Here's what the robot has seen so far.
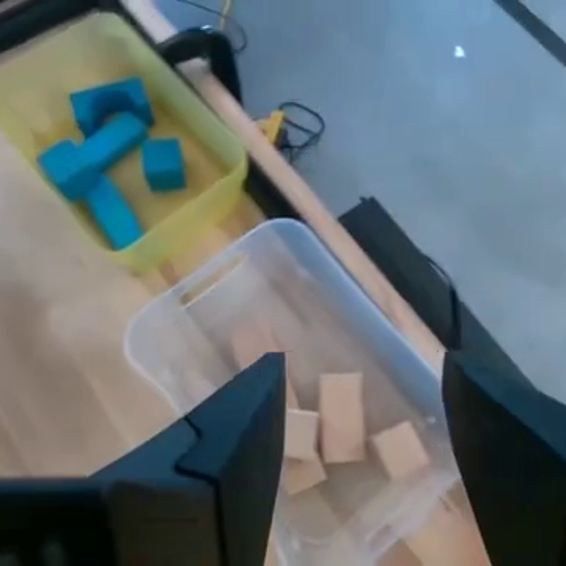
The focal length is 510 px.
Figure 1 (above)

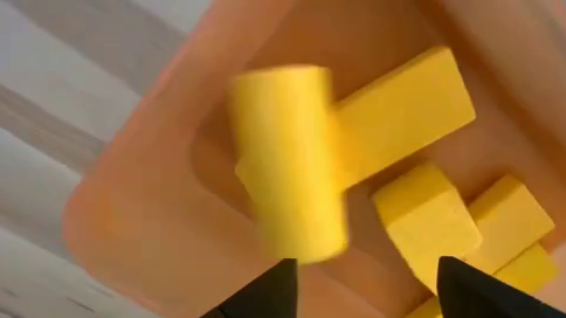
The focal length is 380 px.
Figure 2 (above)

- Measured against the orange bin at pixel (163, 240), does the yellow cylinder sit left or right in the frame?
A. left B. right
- B
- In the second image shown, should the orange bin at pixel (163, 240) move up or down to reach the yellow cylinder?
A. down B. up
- B
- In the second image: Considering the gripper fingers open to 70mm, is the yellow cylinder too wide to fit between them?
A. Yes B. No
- B
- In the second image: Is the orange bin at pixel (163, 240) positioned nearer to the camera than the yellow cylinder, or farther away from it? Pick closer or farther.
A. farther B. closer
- A
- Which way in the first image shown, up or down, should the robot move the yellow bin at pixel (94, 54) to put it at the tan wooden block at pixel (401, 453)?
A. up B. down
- B
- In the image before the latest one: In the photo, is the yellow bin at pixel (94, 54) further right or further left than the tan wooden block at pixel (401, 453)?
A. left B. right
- A
